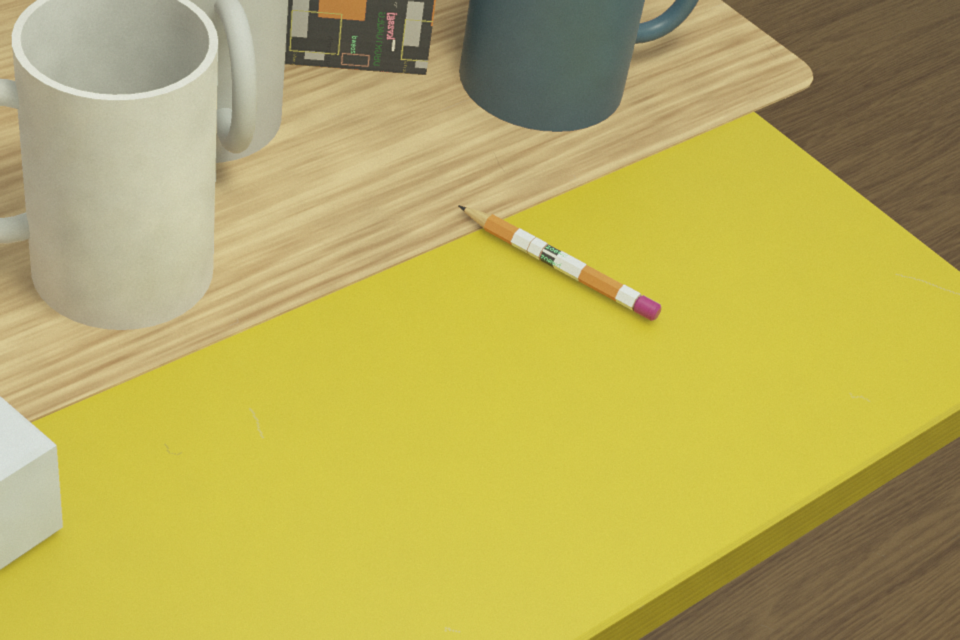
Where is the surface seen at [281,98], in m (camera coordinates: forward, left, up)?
(0.738, 0.088, 0.099)

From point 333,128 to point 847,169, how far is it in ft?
4.466

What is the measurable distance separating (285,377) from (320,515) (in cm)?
6.9

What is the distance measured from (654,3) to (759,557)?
340 mm

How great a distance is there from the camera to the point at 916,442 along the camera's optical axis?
0.671 meters

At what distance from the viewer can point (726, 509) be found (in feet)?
2.044

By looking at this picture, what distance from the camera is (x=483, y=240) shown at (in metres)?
0.714

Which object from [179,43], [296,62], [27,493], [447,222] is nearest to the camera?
[27,493]

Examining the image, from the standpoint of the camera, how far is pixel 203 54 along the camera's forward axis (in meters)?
0.617

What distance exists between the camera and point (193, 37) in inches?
24.40

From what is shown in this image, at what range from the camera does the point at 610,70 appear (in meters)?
0.759

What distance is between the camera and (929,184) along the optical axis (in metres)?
2.010

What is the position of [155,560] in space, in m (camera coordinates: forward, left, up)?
(0.573, 0.112, -0.083)

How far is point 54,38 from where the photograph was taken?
618 millimetres

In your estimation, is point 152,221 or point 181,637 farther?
point 152,221

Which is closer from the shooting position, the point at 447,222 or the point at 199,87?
the point at 199,87

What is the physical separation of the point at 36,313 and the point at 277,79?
0.152m
